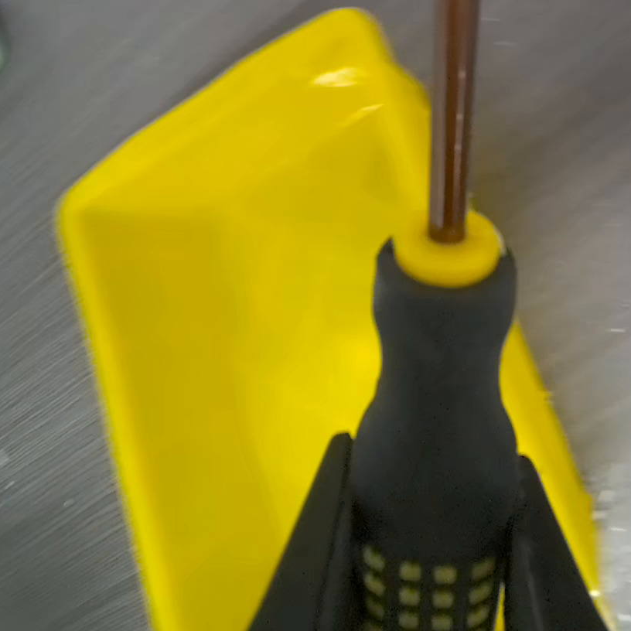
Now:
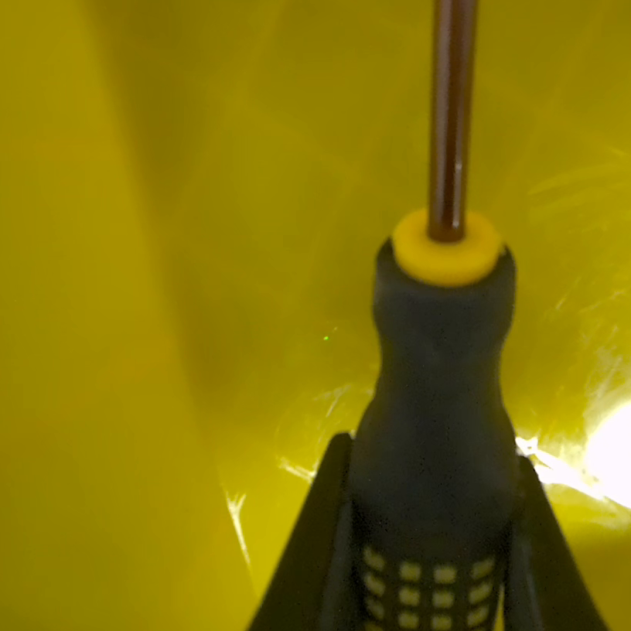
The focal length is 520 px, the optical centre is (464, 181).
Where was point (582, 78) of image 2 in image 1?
hidden
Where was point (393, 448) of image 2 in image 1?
on the gripper
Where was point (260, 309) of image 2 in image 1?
[280, 388]
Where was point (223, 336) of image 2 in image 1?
[267, 401]
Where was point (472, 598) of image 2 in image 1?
on the gripper
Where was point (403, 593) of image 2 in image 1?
on the gripper
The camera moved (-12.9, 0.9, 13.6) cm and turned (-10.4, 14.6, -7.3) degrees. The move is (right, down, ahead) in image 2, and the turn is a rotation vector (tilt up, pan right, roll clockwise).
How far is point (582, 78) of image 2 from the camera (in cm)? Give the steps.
Same point in image 1: hidden, so can't triangulate
Estimated depth: about 10.9 cm
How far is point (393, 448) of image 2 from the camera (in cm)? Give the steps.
Same point in image 1: it moves with the camera, so can't triangulate
Estimated depth: about 6.4 cm
